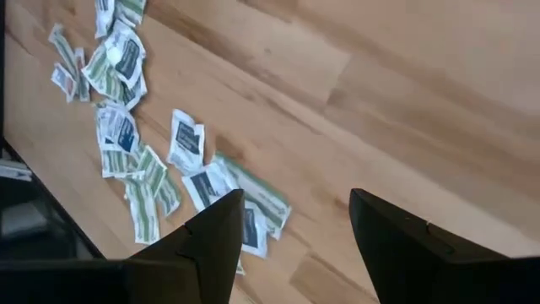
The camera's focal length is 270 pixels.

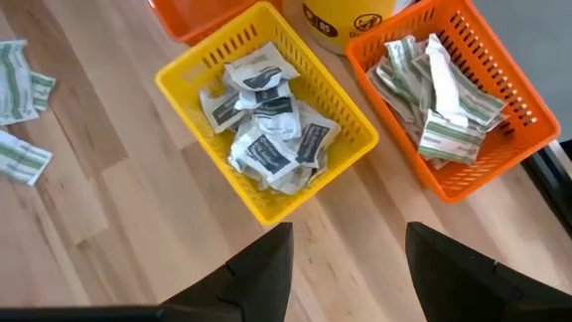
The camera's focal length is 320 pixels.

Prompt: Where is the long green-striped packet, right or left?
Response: left

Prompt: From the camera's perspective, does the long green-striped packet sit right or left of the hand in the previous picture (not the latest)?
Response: left

